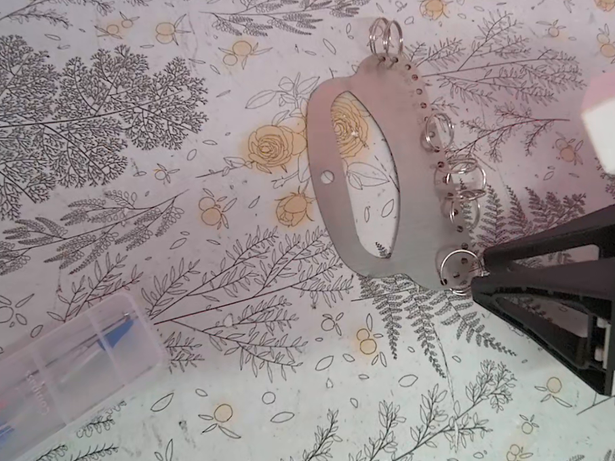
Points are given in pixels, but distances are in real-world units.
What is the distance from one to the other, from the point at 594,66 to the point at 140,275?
0.326 m

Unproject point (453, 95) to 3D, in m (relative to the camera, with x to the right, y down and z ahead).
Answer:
(0.098, -0.084, 0.292)

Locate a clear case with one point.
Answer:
(4,412)

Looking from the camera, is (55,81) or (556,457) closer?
(556,457)

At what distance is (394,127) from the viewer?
0.932ft

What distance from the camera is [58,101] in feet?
0.941

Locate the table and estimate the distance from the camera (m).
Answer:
(448, 405), 0.233 m

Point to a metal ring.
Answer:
(457, 268)

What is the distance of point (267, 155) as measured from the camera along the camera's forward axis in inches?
10.91

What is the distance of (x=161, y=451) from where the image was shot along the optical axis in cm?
23.0

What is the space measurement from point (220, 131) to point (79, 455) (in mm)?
170

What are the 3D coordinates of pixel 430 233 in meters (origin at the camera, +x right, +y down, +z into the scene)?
(0.074, 0.002, 0.262)

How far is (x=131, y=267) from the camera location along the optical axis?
257 millimetres

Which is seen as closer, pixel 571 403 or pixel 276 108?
pixel 571 403

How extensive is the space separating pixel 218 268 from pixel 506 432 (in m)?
0.175

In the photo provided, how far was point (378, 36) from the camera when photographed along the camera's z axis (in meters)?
0.306

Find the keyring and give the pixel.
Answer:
(442, 133)

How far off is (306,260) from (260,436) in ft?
0.284

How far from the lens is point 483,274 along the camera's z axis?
0.755ft

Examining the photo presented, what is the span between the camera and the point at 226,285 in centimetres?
25.4

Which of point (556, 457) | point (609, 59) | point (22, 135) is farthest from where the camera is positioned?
point (609, 59)
